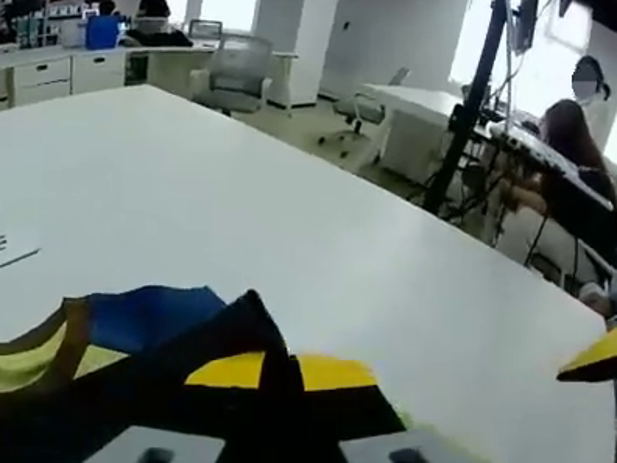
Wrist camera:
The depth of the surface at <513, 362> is 251 mm.
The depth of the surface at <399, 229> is 409 mm.
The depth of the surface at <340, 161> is 2747 mm.
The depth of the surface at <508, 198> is 1377 mm.
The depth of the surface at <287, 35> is 3684 mm.
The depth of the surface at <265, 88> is 2198 mm.
